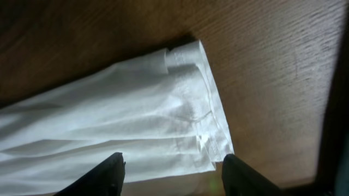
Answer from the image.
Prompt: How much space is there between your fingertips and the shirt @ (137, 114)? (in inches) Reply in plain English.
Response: From the fingertips, the distance to the shirt @ (137, 114) comes to 2.8 in.

